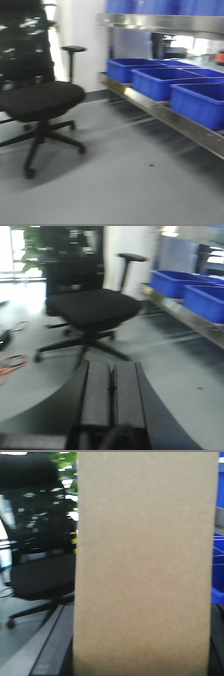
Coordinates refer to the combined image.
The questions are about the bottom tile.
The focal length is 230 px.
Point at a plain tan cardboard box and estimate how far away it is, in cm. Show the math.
Position in the image: (146, 559)
Endpoints: (76, 562), (211, 565)
Span in the image = sqrt((211 - 76)**2 + (565 - 562)**2) = 135 px
Physical span ~ 4.7 cm
Distance from the camera = focal length * physical span / span in the image = 230 * 4.7 / 135 = 8.0 cm
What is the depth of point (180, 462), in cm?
7.9
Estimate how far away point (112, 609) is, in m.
0.080
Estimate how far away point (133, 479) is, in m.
0.078
